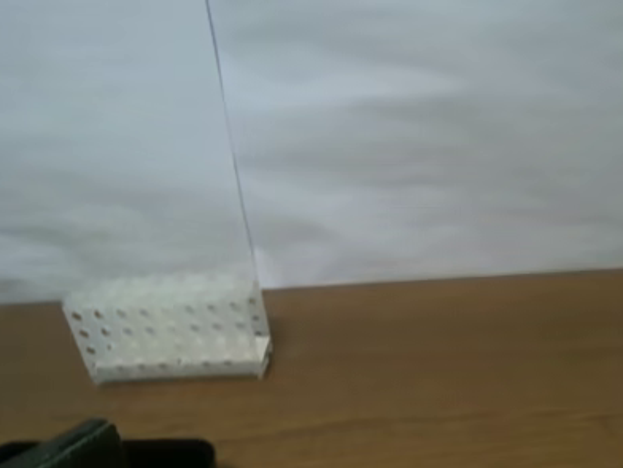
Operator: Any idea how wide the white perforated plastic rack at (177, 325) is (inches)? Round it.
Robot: To grasp the white perforated plastic rack at (177, 325), the gripper must open about 4 in.
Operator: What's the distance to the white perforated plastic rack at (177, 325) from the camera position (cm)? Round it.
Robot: Relative to the camera, the white perforated plastic rack at (177, 325) sits at a depth of 49 cm.
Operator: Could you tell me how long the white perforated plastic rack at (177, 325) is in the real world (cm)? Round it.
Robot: The longest side of the white perforated plastic rack at (177, 325) is approximately 18 cm.
